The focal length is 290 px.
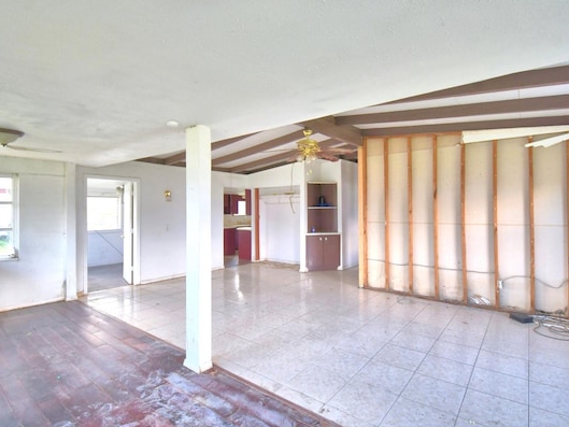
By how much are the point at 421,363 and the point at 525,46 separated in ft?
8.83

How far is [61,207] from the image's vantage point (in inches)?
210

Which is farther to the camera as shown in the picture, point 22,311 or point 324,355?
point 22,311

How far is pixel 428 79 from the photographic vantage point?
1.65 m

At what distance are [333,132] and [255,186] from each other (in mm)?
4414

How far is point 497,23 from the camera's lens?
109 cm

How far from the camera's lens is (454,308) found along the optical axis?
4264 millimetres

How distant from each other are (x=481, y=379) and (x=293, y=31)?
3.04 m

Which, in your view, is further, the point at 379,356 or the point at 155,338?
the point at 155,338

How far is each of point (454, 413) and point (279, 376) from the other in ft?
4.60

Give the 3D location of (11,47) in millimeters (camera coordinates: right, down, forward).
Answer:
(-1253, -767, 1451)

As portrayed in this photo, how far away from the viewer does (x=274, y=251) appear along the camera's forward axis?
8.76m

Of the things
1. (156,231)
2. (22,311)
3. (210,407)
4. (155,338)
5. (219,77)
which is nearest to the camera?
(219,77)

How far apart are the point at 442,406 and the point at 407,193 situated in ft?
11.3

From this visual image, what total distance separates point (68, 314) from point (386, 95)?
5.16 meters

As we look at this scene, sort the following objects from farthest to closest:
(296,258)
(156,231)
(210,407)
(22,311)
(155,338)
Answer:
(296,258)
(156,231)
(22,311)
(155,338)
(210,407)

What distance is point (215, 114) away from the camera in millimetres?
2461

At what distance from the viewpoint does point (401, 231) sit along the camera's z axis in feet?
16.6

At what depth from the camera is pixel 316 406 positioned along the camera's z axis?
224cm

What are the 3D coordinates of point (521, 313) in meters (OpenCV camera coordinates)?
(3.30, 1.39, 3.87)

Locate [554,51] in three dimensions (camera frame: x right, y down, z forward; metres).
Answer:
(1.26, -0.76, 1.26)

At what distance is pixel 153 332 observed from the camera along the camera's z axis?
3775mm

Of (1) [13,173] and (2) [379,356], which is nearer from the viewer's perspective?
(2) [379,356]
